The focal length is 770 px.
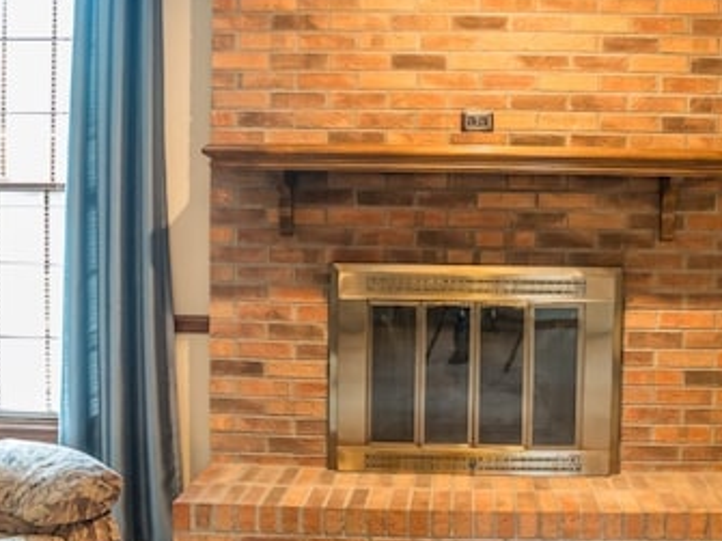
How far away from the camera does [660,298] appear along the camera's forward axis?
8.78 ft

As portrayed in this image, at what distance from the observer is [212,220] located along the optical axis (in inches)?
116

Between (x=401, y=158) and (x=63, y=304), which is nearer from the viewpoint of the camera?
(x=401, y=158)

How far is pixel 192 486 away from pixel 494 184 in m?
1.45

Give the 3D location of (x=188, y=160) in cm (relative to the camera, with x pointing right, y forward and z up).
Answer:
(-64, 306, 43)

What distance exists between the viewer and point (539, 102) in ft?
8.66

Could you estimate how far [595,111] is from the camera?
2610 millimetres

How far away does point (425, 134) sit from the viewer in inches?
107

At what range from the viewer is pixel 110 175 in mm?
2945

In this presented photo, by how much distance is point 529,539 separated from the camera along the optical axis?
8.09 feet

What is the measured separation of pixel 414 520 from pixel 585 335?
86cm

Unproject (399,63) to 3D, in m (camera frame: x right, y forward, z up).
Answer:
(0.14, 2.72, 0.74)

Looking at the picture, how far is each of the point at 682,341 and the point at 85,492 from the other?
1937 mm

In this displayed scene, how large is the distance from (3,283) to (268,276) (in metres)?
1.14

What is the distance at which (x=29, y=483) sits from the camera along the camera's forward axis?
2.23 metres

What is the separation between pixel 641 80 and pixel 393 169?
94 centimetres

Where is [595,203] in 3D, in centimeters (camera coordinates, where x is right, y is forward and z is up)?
(85, 269, 24)

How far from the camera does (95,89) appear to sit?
2967 mm

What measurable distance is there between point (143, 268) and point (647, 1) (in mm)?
2071
